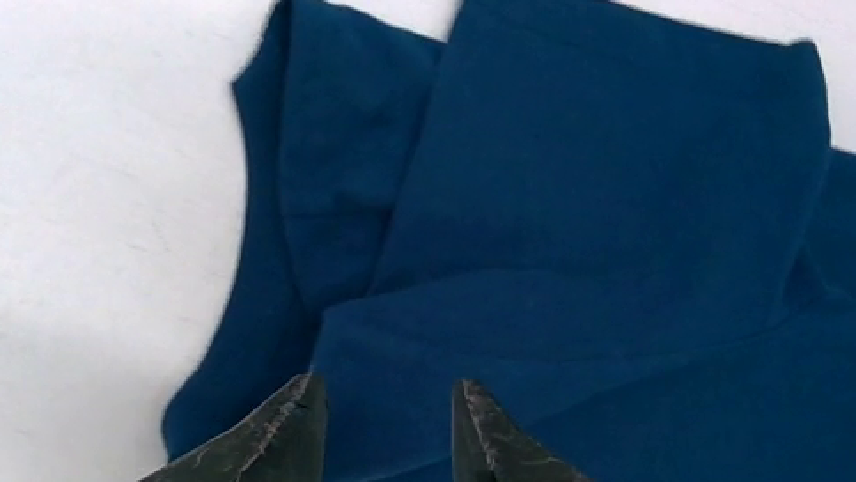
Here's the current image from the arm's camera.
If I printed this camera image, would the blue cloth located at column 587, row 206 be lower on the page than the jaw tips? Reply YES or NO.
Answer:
NO
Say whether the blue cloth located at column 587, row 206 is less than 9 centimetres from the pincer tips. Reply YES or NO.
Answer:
NO
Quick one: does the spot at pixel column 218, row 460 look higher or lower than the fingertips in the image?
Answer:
lower
